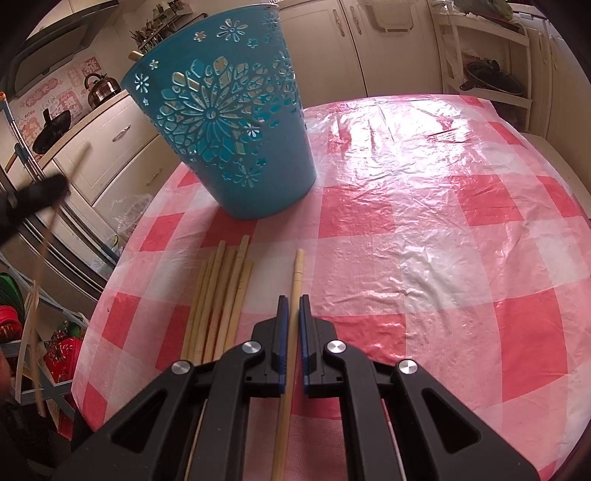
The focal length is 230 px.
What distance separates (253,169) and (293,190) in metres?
0.04

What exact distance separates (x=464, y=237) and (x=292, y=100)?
152 millimetres

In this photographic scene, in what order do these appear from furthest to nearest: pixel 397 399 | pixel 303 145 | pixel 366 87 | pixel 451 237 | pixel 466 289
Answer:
pixel 366 87, pixel 303 145, pixel 451 237, pixel 466 289, pixel 397 399

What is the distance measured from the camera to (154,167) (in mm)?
1065

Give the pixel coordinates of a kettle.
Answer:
[101, 88]

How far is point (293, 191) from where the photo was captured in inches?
7.30

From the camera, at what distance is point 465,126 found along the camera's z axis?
0.19 meters

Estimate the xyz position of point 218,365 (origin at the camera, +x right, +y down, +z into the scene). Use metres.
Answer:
(-0.027, 0.041, 0.068)

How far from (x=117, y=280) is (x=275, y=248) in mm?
212

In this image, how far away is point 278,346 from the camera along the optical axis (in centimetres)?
8.1

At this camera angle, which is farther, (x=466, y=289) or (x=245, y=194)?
(x=245, y=194)

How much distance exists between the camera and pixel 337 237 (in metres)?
0.16

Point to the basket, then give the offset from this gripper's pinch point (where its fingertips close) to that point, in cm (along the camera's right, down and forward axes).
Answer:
(229, 121), offset (-4.3, -11.5, -0.7)

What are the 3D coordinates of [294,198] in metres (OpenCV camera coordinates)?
(-0.001, -0.041, 0.190)

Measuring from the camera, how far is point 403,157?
0.19 m

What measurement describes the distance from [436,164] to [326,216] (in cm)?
11.7

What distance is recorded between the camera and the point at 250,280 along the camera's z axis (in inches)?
6.20

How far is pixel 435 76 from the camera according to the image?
649 mm

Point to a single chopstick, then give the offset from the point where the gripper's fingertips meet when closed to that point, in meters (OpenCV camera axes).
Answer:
(296, 273), offset (0.000, -0.020, 0.017)
